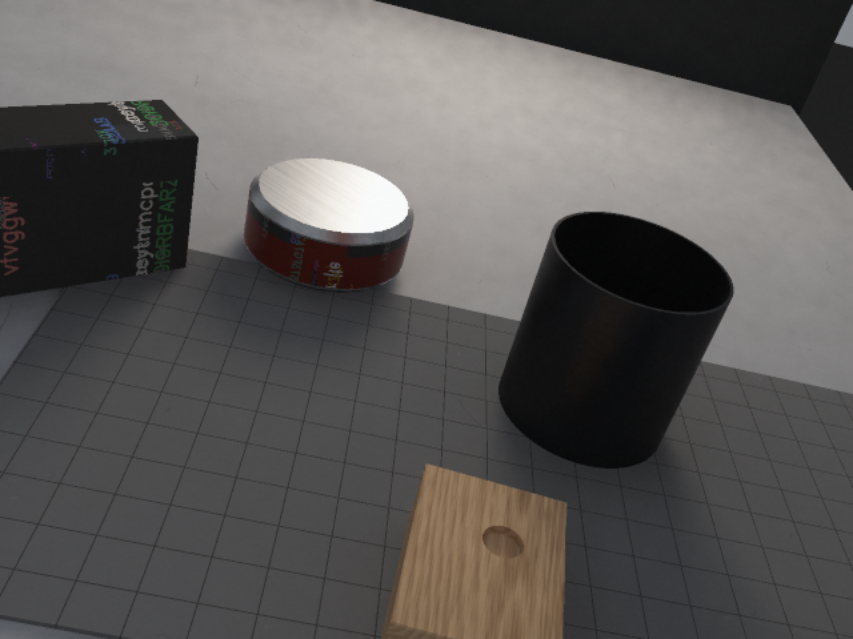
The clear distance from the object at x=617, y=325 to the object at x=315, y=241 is 79 mm.
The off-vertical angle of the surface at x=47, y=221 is 0°.
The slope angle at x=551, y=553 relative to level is 0°.
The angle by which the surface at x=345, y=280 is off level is 90°.
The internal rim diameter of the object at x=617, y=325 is 76 mm.
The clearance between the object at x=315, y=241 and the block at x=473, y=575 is 148 mm.
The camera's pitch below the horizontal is 33°.
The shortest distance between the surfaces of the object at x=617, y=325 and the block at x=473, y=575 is 61 mm.
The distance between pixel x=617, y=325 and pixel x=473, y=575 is 119 mm.
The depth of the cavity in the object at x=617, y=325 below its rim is 78 mm.
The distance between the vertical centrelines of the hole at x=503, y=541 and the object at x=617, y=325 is 132 mm.
